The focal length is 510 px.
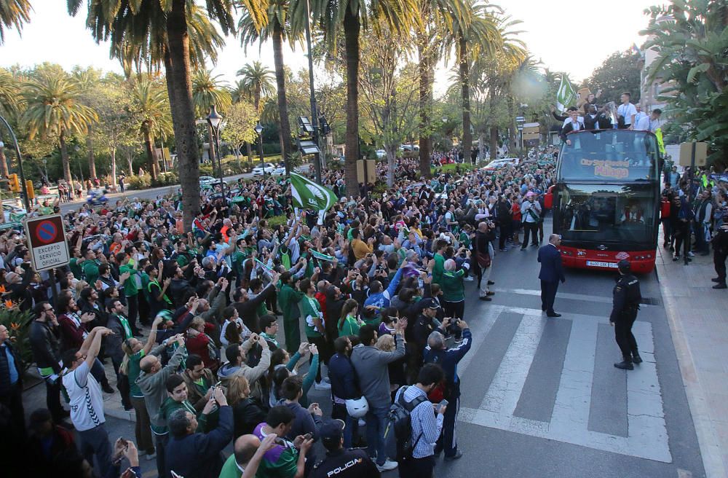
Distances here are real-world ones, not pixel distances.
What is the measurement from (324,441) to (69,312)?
499 centimetres

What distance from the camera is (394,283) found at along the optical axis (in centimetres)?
845

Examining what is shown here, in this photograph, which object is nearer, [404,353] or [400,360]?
[404,353]

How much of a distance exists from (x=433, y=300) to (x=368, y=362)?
1996 mm

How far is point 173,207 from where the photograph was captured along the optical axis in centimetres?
2203

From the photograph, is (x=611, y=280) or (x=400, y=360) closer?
(x=400, y=360)

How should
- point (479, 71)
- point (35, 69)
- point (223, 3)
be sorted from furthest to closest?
1. point (35, 69)
2. point (479, 71)
3. point (223, 3)

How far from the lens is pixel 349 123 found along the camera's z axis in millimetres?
20125

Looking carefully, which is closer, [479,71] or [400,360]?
[400,360]

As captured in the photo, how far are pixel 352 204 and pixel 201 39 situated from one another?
8917 millimetres

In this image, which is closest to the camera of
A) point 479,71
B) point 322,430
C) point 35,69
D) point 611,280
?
point 322,430

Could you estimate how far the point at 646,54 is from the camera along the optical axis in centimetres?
6200

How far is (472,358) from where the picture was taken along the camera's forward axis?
28.1ft

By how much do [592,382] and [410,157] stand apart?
49620 millimetres

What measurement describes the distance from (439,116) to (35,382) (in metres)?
26.9

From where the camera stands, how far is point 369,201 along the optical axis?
18.2 meters

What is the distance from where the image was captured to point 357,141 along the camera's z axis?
2034 centimetres

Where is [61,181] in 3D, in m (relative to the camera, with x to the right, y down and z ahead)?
(-27.03, -5.17, 45.91)

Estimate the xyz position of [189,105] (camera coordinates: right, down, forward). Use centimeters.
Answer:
(-542, -415, 1598)

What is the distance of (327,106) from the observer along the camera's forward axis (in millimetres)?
33625

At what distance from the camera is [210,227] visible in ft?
53.8

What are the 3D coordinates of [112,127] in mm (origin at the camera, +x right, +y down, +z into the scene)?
(-23269, -10271, 47531)

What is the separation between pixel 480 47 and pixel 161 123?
3294 cm
